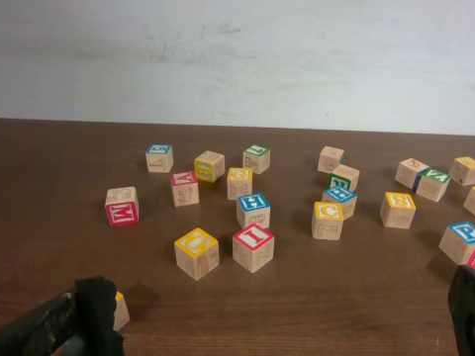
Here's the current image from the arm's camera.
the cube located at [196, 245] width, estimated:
1.7 inches
